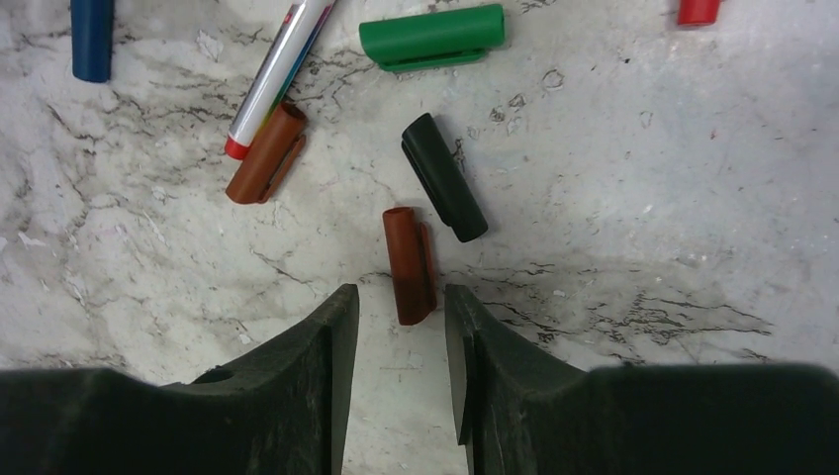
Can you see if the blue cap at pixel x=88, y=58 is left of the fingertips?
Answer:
Yes
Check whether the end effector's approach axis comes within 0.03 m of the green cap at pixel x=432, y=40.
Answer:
No
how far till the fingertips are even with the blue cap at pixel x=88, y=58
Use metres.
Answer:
0.075
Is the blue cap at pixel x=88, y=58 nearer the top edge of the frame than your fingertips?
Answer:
Yes
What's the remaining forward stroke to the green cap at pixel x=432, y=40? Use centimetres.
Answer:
4.1
